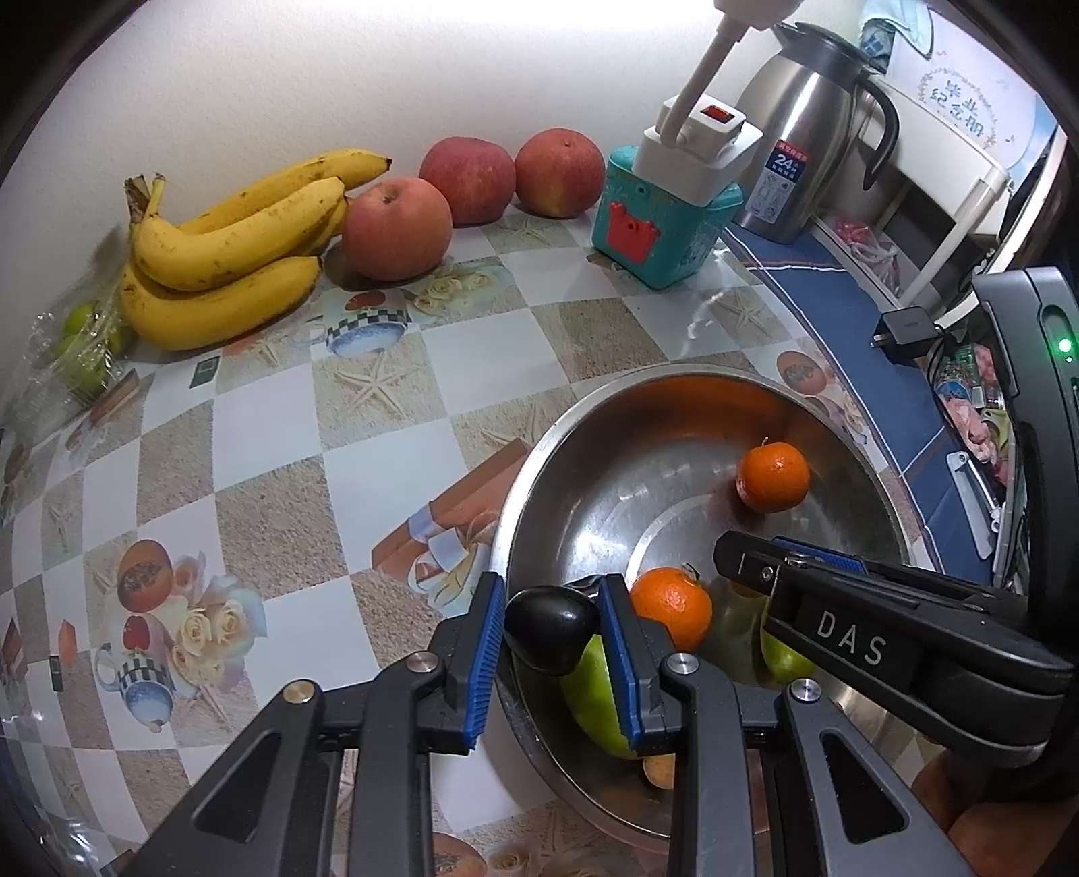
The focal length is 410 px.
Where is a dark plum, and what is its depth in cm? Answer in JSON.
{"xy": [550, 628], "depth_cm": 10.9}
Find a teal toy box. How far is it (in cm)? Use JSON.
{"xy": [658, 223], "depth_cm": 22.2}
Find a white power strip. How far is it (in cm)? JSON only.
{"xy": [695, 152], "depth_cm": 15.7}
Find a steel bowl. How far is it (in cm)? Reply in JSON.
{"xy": [675, 385], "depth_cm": 19.5}
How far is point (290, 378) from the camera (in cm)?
19.5
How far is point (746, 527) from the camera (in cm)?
20.1
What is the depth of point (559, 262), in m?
0.266
